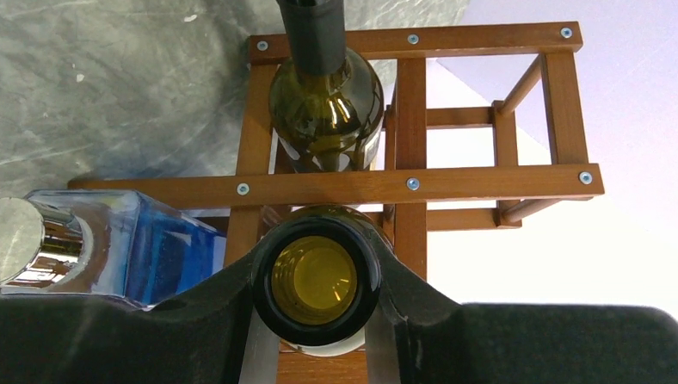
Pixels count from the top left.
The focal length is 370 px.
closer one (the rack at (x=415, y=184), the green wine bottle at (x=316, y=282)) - The green wine bottle.
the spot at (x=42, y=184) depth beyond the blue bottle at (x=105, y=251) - 5 cm.
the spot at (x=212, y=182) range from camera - 23 cm.
